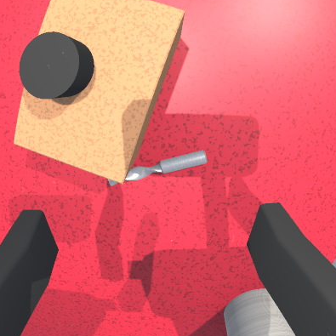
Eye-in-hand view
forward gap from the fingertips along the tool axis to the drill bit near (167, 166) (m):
0.094
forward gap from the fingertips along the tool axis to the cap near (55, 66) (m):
0.042
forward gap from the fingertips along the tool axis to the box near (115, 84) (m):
0.059
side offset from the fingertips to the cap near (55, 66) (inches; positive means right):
-1.6
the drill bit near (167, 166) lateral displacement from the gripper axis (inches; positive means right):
0.5
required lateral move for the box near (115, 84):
left
